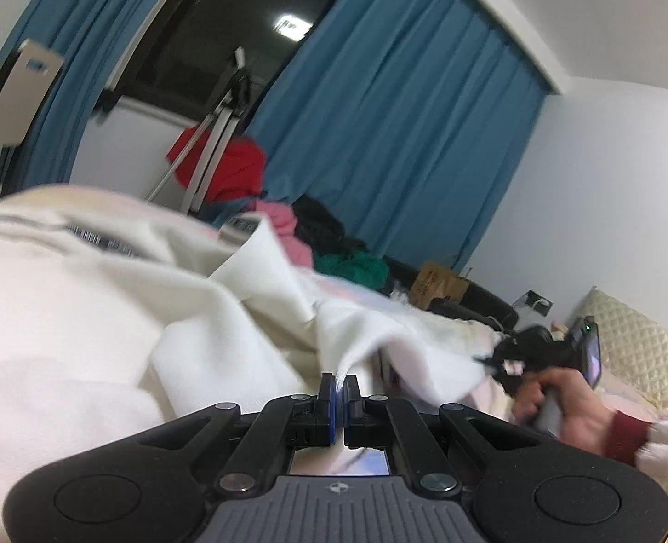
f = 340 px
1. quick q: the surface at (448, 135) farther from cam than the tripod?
yes
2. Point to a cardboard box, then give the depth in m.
(441, 282), 1.87 m
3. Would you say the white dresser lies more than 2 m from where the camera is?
no white dresser visible
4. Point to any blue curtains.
(391, 141)
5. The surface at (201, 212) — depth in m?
1.42 m
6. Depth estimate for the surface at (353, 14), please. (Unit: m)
1.47 m
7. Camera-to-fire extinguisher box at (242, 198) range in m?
no fire extinguisher box in this image
